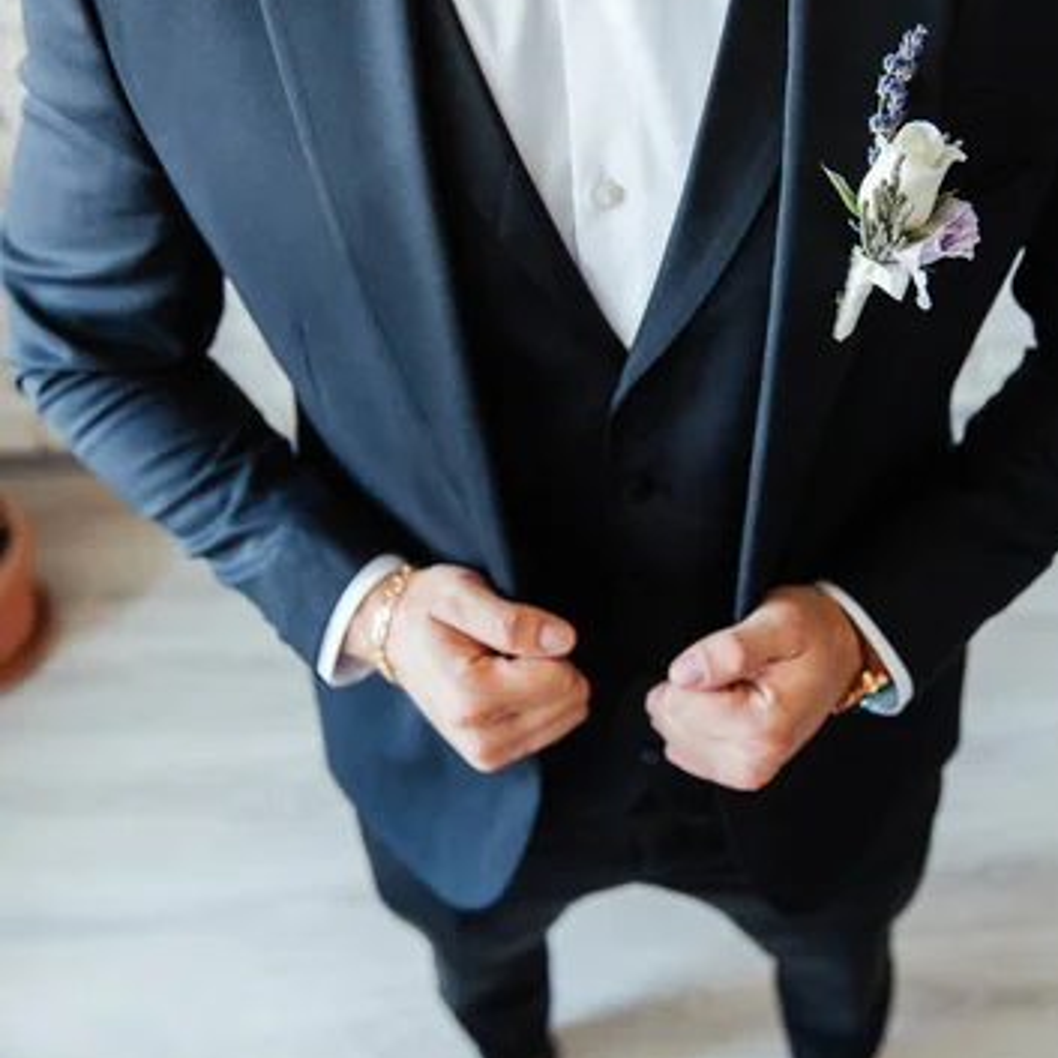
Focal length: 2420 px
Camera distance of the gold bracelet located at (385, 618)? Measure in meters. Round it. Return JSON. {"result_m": 1.4}
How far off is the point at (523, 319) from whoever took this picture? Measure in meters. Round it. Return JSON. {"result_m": 1.2}
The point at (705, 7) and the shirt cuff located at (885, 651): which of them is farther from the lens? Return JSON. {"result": "shirt cuff located at (885, 651)"}
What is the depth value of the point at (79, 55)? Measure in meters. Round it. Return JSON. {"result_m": 1.2}
